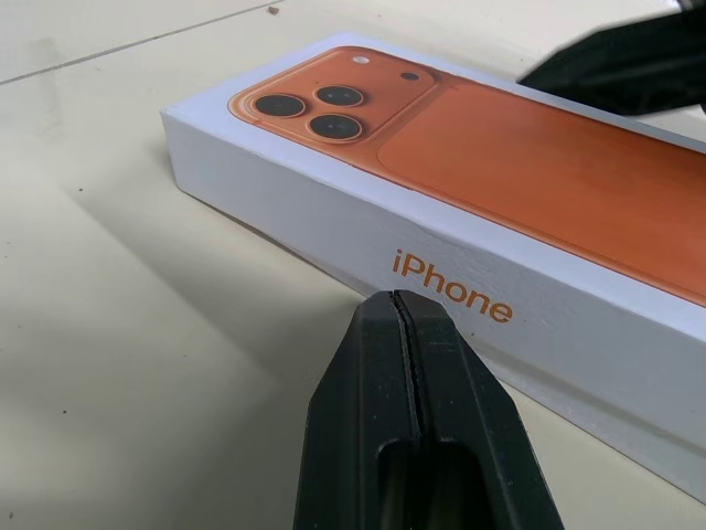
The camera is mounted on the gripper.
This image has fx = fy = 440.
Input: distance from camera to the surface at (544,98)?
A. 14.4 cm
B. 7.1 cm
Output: A
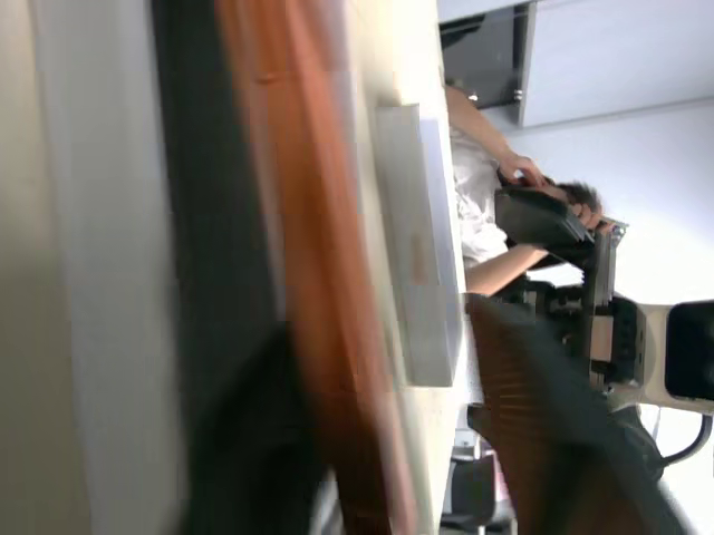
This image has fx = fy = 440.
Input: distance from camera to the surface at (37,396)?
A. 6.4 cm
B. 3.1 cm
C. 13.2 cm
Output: A
